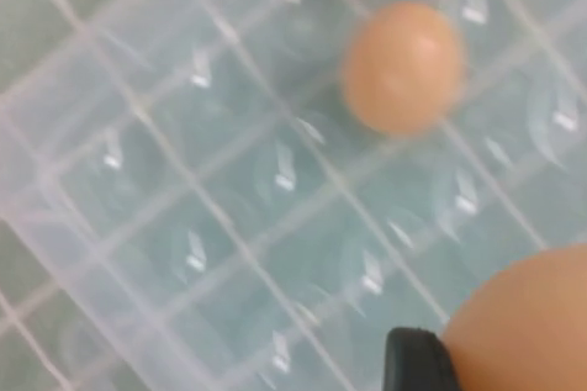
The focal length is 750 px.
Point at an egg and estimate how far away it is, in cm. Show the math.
Pixel: (403, 67)
Opposite edges: (403, 3), (403, 133)
Apparent span = 133 - 3 = 130 px
True span: about 4.5 cm
Distance from the camera = focal length * true span / apparent span = 750 * 4.5 / 130 = 26.0 cm
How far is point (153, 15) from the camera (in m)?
0.31
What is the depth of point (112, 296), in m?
0.32
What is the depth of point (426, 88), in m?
0.25
